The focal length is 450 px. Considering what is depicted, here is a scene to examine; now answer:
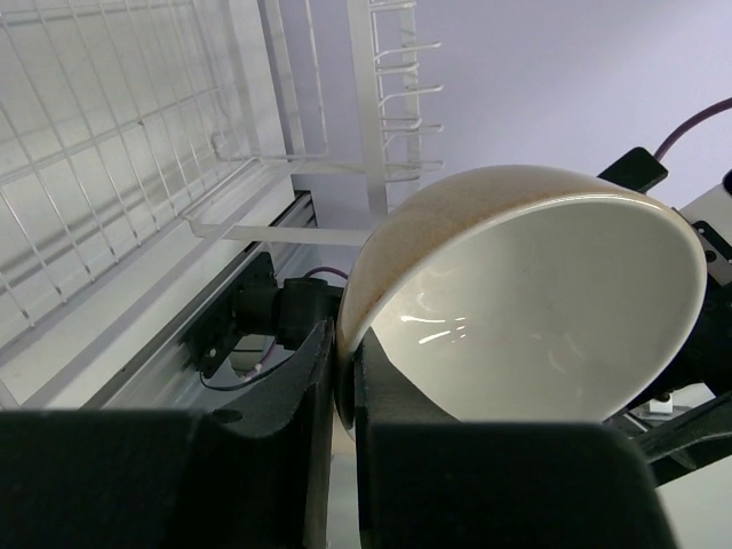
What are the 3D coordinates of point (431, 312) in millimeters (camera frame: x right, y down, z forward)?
(28, 15, 189)

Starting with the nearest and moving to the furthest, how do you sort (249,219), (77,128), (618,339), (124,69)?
(618,339), (77,128), (124,69), (249,219)

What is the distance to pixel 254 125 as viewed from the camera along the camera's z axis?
515mm

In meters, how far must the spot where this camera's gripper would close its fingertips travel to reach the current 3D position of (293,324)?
0.383

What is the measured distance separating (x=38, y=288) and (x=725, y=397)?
41.9 centimetres

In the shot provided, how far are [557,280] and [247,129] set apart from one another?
44.2cm

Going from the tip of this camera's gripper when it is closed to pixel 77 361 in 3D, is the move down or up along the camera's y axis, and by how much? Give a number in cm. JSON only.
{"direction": "down", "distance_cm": 3.1}

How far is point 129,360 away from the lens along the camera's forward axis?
0.423 metres

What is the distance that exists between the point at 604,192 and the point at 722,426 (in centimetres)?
12.4

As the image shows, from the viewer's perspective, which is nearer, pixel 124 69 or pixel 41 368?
pixel 41 368

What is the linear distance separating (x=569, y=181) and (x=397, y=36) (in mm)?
600

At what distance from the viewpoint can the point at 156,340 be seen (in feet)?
1.499

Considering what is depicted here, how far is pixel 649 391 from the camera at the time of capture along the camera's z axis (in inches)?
8.93

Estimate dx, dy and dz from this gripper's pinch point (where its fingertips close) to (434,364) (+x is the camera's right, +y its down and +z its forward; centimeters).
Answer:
(3.5, 1.8, 3.7)

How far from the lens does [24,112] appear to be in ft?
1.038

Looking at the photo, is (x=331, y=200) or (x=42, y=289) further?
(x=331, y=200)

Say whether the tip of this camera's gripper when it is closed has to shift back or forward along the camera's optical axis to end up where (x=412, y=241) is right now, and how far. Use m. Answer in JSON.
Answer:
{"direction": "back", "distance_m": 0.032}

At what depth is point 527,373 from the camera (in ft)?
0.605

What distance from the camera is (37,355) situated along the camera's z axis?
336 mm

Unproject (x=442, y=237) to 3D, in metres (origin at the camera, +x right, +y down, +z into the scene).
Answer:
(0.019, -0.010, 0.111)

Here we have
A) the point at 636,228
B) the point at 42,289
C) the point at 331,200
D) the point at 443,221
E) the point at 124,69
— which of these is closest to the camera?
the point at 443,221

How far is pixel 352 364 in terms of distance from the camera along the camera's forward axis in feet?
0.341

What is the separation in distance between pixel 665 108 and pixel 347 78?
1.457ft

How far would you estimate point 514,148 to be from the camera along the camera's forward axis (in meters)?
0.670

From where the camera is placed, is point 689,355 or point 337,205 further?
point 337,205

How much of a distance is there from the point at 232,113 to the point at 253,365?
332mm

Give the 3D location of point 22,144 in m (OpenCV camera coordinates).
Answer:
(-0.244, -0.095, 0.315)
